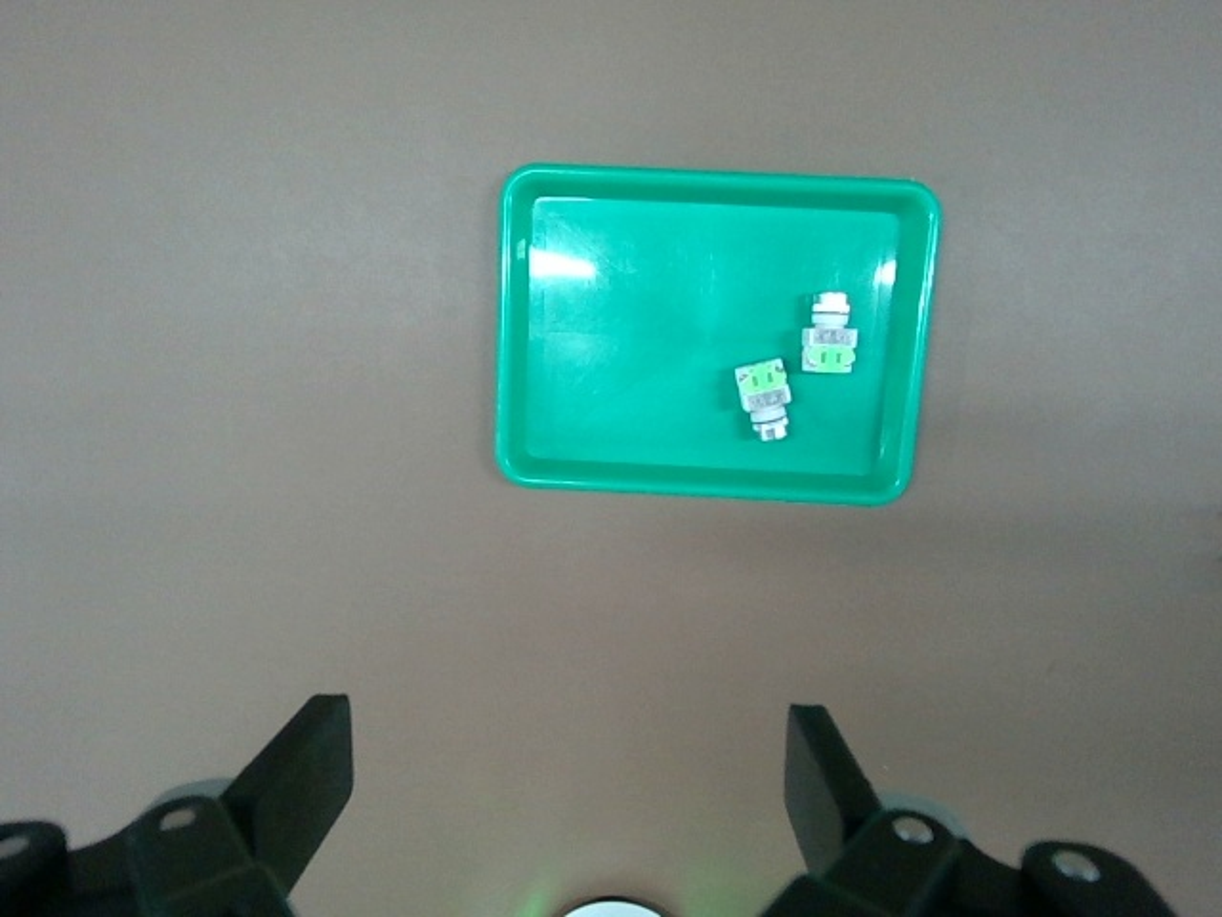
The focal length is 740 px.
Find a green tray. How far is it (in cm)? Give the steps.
Pixel: (652, 281)
Opposite edges: (501, 325), (924, 344)
Span in pixels = √((924 - 501)² + (344 - 325)²) = 423 px
Actual span ≈ 33.4 cm
Distance = focal length × actual span / span in pixels = 740 × 33.4 / 423 = 58.4 cm
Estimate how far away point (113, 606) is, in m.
0.666
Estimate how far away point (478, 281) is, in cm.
60.3
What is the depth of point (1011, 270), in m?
0.589
